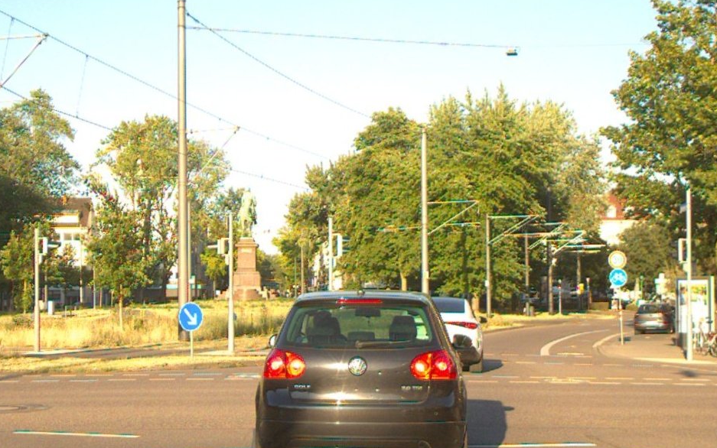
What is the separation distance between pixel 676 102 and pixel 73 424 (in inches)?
1599

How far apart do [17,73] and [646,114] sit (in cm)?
3305

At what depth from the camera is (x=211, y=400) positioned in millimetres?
16598

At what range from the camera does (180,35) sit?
42.8 meters

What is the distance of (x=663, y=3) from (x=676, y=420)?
138 feet

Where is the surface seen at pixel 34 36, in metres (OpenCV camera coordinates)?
(-7.25, -4.02, 27.29)

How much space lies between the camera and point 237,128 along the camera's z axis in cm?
4234

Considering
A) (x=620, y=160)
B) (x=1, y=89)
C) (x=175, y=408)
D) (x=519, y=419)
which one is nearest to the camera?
(x=519, y=419)

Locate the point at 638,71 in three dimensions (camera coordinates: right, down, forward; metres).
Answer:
(11.26, -5.86, 51.51)

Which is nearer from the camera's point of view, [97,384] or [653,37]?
[97,384]

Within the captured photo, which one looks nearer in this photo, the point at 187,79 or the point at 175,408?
the point at 175,408

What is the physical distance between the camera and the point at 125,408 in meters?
15.6

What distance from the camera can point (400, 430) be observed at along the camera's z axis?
360 inches

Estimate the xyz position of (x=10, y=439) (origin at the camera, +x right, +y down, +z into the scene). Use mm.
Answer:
(-3531, 2087, 12231)

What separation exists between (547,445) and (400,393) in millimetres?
3250

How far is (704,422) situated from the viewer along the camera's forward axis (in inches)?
561

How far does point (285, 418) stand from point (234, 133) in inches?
1318

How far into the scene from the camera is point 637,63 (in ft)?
169

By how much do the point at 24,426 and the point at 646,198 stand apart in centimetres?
4129

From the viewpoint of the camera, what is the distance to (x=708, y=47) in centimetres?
5224

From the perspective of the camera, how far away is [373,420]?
30.8ft

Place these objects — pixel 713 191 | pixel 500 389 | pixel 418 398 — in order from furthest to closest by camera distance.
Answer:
pixel 713 191 → pixel 500 389 → pixel 418 398

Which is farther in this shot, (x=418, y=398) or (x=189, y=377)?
(x=189, y=377)
